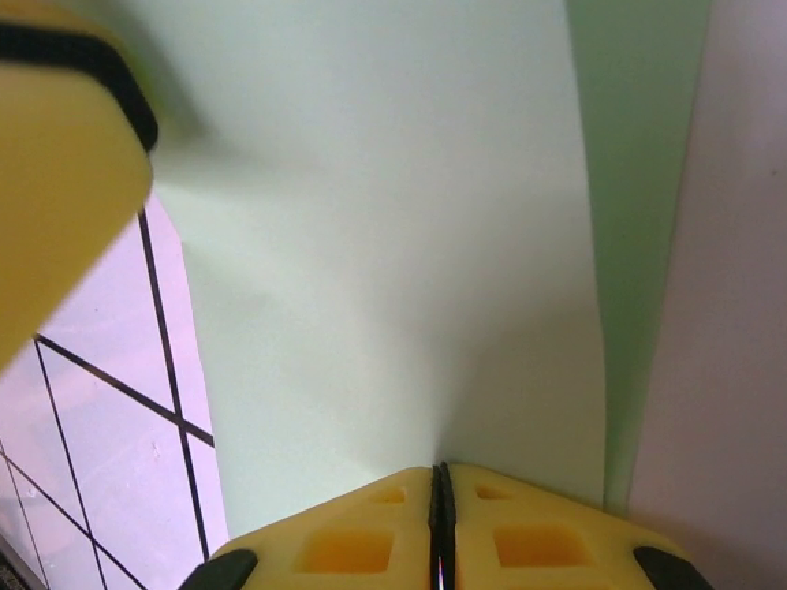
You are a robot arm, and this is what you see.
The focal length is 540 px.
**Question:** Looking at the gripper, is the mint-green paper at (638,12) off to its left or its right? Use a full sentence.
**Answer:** With the gripper as reference, the mint-green paper at (638,12) sits to the right.

